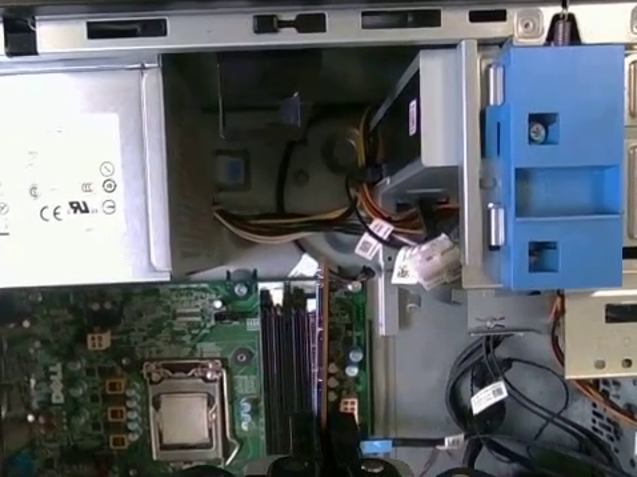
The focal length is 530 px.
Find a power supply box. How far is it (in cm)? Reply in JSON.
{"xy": [55, 177], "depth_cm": 19.0}
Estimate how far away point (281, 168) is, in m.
0.337
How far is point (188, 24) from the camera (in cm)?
17.6
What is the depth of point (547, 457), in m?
0.341
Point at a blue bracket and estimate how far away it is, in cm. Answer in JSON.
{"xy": [555, 133], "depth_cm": 17.9}
